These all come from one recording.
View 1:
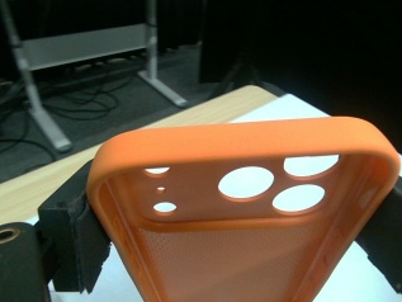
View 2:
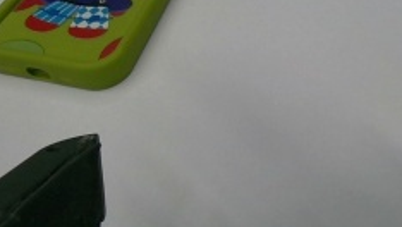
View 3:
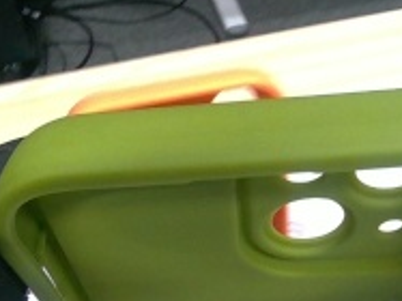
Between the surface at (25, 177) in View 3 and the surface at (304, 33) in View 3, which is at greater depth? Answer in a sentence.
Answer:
The surface at (304, 33) in View 3 is further.
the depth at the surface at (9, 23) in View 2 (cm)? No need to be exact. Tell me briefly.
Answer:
Around 19 cm.
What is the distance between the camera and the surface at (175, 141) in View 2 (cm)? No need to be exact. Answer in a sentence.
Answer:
It's 15 cm away.
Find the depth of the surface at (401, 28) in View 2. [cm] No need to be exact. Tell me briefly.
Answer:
17 cm or so.
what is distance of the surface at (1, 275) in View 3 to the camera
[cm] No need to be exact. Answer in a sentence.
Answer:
I'd say 7 cm.
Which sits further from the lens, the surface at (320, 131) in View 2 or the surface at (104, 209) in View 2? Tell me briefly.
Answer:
Looks like the surface at (320, 131) in View 2.
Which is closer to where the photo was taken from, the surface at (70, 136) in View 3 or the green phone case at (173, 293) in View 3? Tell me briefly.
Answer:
Should be the surface at (70, 136) in View 3.
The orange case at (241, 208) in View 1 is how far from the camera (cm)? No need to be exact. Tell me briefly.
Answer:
About 8 cm from the camera.
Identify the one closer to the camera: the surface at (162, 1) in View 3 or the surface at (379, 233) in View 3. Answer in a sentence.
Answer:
The closer one is the surface at (379, 233) in View 3.
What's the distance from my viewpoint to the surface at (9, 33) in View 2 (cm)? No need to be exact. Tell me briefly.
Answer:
Estimated at 19 cm.
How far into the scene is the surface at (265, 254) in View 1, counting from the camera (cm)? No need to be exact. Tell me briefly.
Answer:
Around 10 cm.
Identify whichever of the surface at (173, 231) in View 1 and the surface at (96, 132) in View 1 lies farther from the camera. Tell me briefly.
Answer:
Looks like the surface at (96, 132) in View 1.
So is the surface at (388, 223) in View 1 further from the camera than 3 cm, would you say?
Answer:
yes
